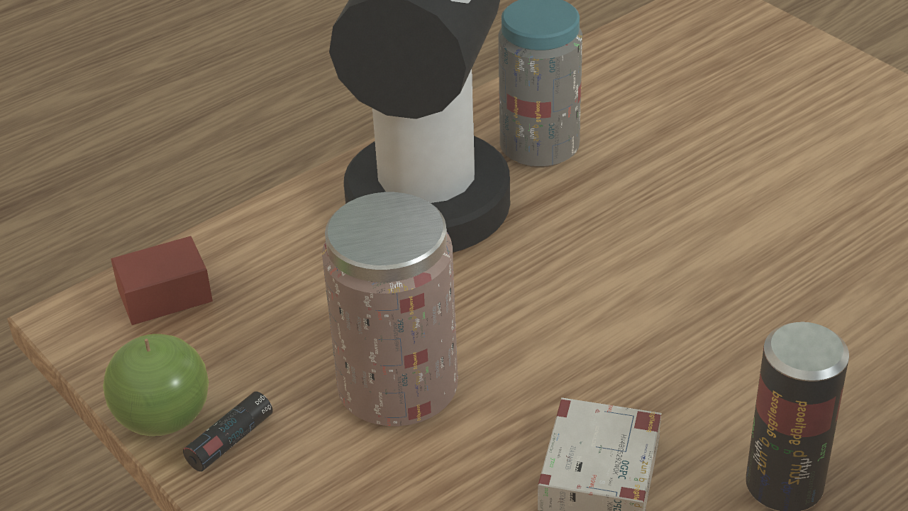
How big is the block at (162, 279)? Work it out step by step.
True size ≈ 6.9 cm
Opposite edges: (119, 292), (206, 267)
Apparent size = √((206 - 119)² + (292 - 267)²) = 91 px
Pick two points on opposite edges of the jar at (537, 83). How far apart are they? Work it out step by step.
True size ≈ 6.9 cm
Opposite edges: (499, 83), (580, 83)
Apparent size = 580 - 499 = 81 px
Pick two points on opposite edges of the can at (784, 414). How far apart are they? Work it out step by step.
True size ≈ 5.2 cm
Opposite edges: (754, 409), (835, 424)
Apparent size = √((835 - 754)² + (424 - 409)²) = 82 px
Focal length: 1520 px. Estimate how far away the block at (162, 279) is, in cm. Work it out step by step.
Depth = focal length × true size / apparent size = 1520 × 6.9 / 91 = 115.3 cm
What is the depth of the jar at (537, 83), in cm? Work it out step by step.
Depth = focal length × true size / apparent size = 1520 × 6.9 / 81 = 129.5 cm
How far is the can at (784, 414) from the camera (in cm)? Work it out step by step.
Depth = focal length × true size / apparent size = 1520 × 5.2 / 82 = 96.4 cm
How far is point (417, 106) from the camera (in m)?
1.159
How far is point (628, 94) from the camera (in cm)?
141.6
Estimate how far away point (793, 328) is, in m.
0.974
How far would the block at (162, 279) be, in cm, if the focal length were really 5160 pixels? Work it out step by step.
Depth = focal length × true size / apparent size = 5160 × 6.9 / 91 = 391.3 cm
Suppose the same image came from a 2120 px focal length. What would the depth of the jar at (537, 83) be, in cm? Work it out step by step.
Depth = focal length × true size / apparent size = 2120 × 6.9 / 81 = 180.6 cm
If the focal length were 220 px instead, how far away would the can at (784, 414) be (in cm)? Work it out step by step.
Depth = focal length × true size / apparent size = 220 × 5.2 / 82 = 14.0 cm
